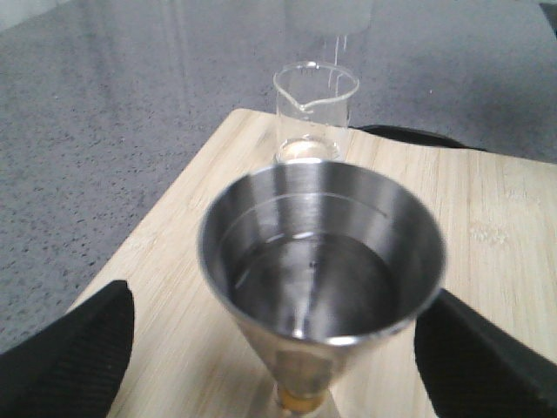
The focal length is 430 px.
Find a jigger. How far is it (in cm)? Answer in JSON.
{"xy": [322, 254], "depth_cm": 10.8}
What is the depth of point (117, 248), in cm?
25.4
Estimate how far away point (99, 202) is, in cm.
28.4
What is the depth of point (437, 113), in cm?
38.0
